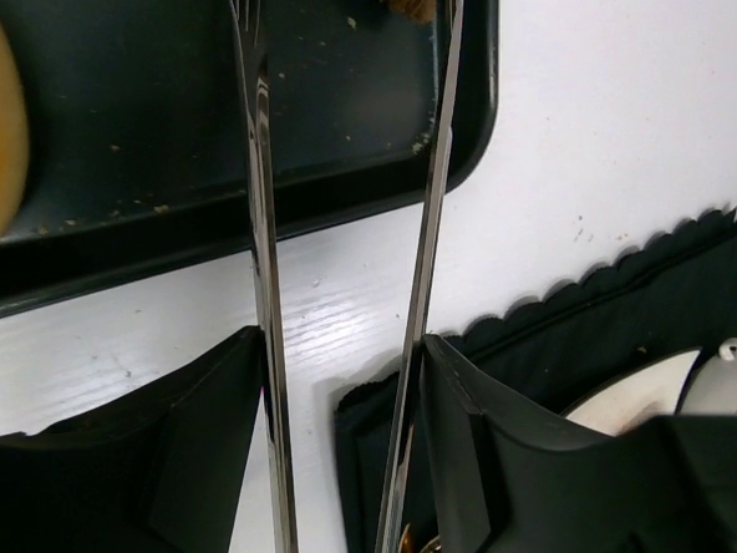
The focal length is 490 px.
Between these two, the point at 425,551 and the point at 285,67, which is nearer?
the point at 285,67

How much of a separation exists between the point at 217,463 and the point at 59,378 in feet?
0.346

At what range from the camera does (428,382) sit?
133 millimetres

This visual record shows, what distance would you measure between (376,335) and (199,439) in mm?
161

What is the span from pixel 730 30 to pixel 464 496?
412mm

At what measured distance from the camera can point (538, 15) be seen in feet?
0.822

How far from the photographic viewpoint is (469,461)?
84mm

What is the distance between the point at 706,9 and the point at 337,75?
0.284 metres

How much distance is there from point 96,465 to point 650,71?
0.366 m

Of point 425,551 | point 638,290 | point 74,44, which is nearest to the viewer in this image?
point 74,44

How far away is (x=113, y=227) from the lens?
0.168 metres

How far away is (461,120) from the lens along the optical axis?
0.226m

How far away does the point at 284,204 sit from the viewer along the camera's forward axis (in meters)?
0.192

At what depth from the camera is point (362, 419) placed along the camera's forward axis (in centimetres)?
24.7

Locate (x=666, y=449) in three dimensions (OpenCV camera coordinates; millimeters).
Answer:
(22, 13, 36)

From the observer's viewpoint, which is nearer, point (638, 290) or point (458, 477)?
point (458, 477)

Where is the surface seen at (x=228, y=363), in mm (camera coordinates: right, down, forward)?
(-34, 21, 117)

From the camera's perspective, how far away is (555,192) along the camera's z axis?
0.297 m

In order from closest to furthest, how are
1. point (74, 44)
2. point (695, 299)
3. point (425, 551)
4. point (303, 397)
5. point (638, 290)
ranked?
1. point (74, 44)
2. point (303, 397)
3. point (425, 551)
4. point (638, 290)
5. point (695, 299)

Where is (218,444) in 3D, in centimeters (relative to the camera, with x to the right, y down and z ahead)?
(-3.4, 3.8, 10.9)

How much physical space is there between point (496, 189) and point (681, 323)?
0.264 m

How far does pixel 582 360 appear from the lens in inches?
13.89

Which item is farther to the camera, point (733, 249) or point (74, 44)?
point (733, 249)
